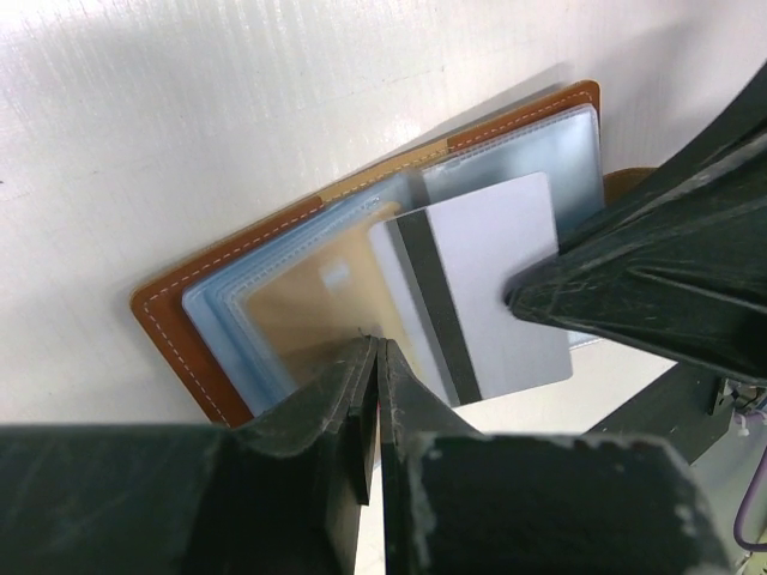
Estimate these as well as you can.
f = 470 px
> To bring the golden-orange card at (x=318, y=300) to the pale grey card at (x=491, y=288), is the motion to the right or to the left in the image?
right
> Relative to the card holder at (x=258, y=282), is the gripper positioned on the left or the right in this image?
right
